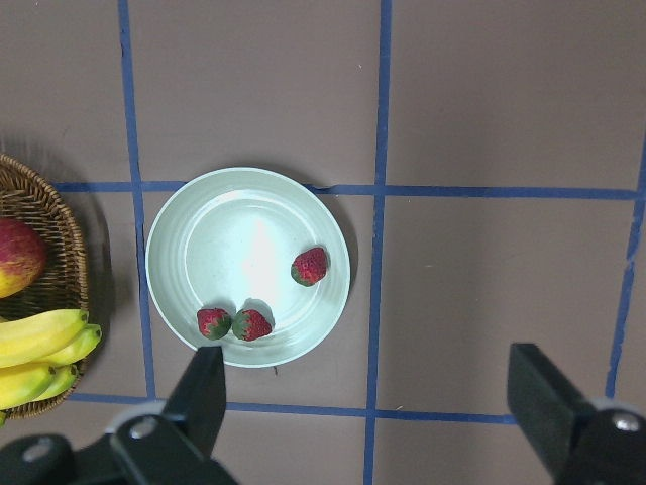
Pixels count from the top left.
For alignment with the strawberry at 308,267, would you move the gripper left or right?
left

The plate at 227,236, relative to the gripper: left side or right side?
left

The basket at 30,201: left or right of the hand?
left

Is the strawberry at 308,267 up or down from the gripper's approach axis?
down

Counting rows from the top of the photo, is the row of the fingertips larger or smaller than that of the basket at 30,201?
larger

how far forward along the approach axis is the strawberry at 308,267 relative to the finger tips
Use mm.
about 271 mm

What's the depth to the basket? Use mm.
about 466 mm

